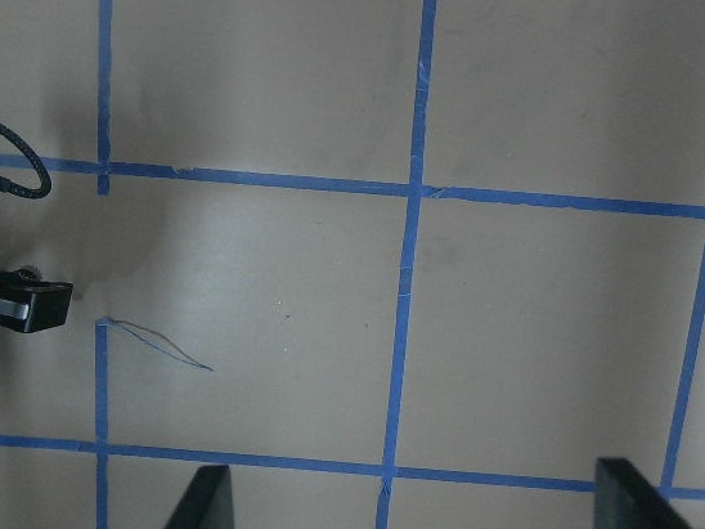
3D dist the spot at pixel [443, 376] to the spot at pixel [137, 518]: 12 inches
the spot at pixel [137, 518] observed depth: 21 inches
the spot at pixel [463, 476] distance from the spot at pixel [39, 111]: 18 inches
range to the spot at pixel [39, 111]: 18 inches
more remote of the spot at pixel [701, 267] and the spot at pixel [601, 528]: the spot at pixel [701, 267]
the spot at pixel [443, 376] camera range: 19 inches
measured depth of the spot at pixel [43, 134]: 18 inches
